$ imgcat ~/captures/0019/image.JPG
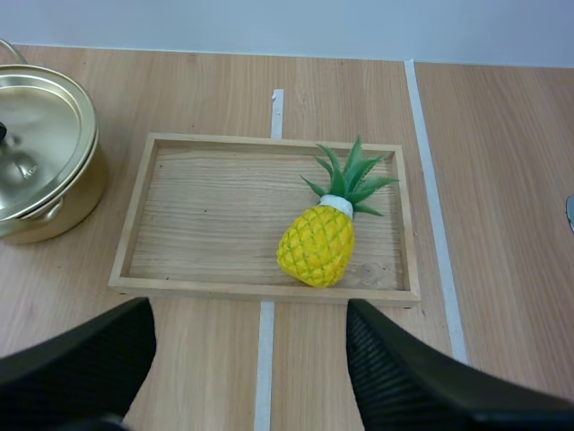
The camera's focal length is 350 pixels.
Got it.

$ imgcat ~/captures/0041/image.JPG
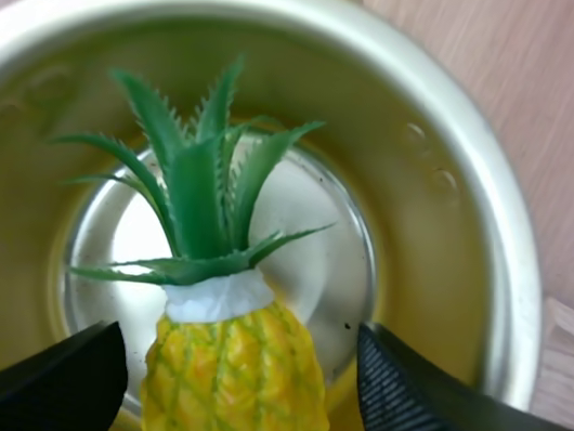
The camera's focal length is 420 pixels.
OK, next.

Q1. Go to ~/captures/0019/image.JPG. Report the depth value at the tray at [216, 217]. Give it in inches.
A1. 13.3 inches.

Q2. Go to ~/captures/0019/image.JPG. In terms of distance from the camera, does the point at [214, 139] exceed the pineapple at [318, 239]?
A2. Yes

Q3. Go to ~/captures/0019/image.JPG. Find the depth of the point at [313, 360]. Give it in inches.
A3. Roughly 11.5 inches.

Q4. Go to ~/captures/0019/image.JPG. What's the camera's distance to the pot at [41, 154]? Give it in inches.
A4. It's roughly 11.3 inches from the lens.

